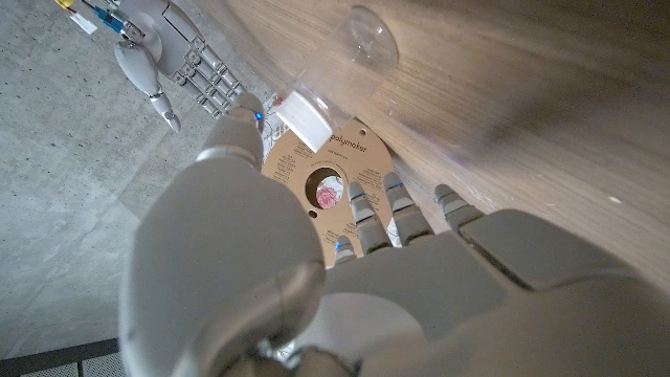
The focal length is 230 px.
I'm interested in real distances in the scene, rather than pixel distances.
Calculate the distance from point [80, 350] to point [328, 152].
171.7 centimeters
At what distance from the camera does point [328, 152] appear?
32.8 centimeters
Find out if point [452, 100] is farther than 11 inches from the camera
No
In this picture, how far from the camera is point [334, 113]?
14.8 centimeters
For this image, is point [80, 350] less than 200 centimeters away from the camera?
Yes
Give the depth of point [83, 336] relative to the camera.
117.8 centimeters
